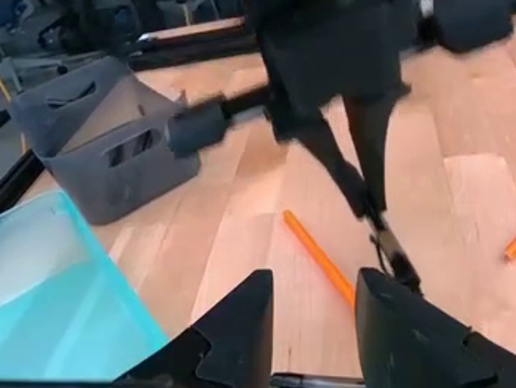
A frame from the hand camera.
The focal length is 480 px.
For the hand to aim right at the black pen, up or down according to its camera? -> Down, in its own frame.
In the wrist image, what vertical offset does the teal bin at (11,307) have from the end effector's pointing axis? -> Approximately 14.8 centimeters down.
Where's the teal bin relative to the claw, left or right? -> Left, as far as I can tell.
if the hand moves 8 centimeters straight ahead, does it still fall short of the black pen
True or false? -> true
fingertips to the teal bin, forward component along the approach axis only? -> 23.4 centimeters along the approach axis.
